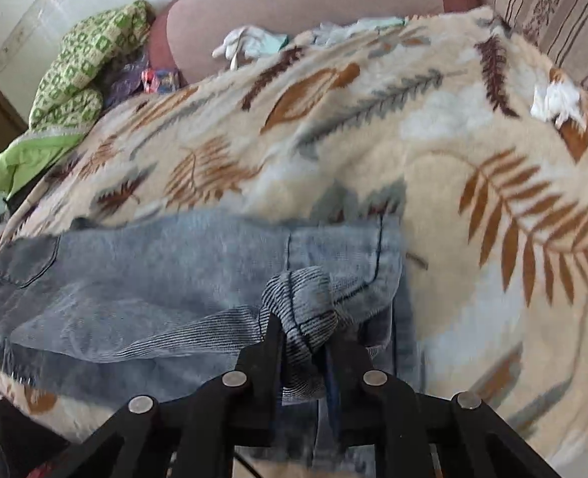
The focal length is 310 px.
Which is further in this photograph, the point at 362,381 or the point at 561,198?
the point at 561,198

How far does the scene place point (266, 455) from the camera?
16.6cm

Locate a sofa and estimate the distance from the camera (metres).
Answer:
(293,9), 0.517 metres

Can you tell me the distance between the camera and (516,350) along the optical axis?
14.4cm

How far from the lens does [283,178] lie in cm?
25.9

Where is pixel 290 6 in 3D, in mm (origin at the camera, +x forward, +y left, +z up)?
(512, 9, 488)

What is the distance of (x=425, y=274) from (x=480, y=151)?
0.445ft

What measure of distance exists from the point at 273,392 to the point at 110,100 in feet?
2.91

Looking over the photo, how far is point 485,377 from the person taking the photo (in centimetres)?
14.5

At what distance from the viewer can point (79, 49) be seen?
591 mm

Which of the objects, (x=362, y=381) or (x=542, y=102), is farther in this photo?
(x=542, y=102)

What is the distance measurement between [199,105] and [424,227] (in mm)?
454

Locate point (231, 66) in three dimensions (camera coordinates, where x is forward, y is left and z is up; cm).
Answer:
(57.6, 13.6, 36.9)

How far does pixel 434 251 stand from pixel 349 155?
131 mm

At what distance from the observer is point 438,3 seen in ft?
1.49

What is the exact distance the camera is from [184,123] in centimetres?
47.9

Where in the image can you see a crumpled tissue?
(558, 102)

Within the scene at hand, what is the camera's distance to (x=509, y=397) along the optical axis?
0.434 feet

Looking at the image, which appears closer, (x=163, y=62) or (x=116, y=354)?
(x=116, y=354)
